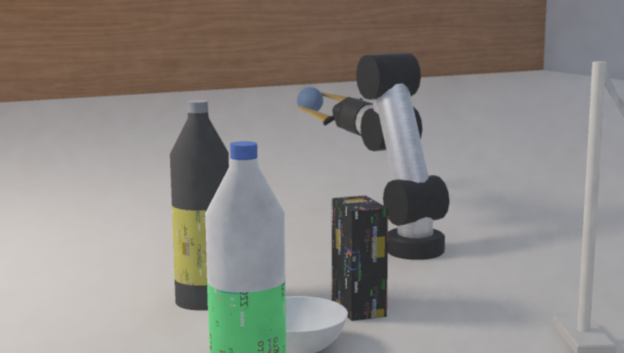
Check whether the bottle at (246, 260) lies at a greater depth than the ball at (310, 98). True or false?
False.
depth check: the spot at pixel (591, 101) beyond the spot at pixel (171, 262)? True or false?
False.
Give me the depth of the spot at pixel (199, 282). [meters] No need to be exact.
1.4
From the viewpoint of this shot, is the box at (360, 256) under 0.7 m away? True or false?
False.
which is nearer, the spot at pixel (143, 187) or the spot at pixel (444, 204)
spot at pixel (444, 204)
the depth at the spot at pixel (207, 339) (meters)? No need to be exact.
1.3
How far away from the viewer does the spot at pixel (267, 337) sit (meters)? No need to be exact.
1.0
